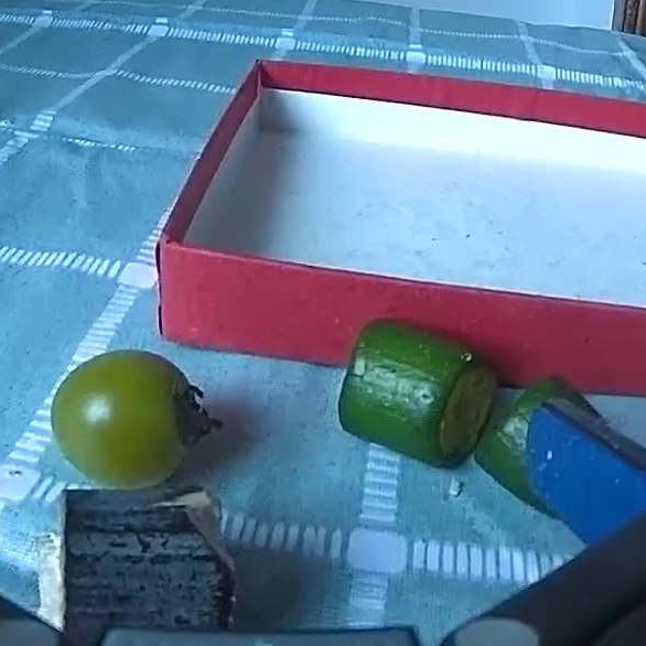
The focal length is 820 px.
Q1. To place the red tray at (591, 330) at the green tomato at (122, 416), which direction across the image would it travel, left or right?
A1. left

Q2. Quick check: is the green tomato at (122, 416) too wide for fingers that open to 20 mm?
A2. Yes.

